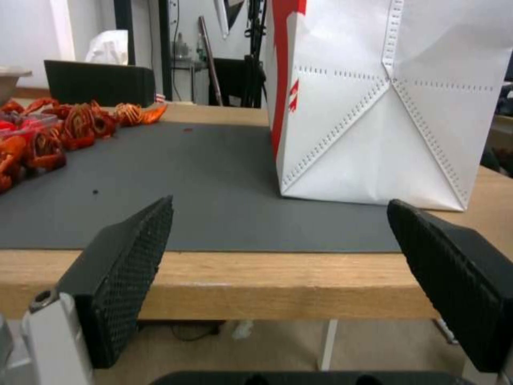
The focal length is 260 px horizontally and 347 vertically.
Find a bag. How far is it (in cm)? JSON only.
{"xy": [384, 107], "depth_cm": 24.1}
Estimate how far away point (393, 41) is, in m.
0.227
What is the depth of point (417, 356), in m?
1.114
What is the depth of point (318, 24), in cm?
22.3
